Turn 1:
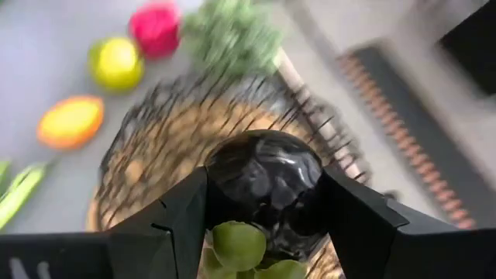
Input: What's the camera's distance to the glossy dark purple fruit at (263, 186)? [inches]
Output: 3.5
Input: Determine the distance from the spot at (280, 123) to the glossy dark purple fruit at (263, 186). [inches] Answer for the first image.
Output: 13.1
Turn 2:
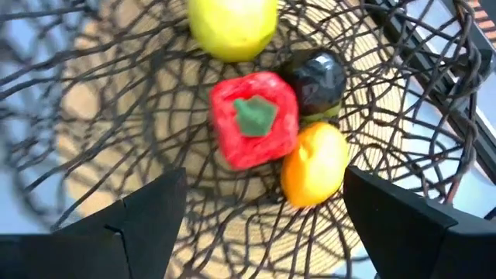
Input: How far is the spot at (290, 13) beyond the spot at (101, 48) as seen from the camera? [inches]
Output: 2.2
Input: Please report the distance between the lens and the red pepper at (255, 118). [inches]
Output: 6.5
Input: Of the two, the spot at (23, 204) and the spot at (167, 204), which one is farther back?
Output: spot at (23, 204)
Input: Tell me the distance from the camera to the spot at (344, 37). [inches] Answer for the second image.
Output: 9.8
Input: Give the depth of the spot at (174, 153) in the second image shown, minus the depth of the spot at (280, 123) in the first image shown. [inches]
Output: -6.6
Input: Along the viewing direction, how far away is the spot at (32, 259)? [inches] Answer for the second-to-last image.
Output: 1.4
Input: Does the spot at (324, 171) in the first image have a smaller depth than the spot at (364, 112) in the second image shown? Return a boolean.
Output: True
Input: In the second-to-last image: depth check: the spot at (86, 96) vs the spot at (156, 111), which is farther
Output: spot at (86, 96)
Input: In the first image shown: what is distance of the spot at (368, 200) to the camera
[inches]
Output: 3.0
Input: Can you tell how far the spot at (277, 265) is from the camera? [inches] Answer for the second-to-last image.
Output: 3.7
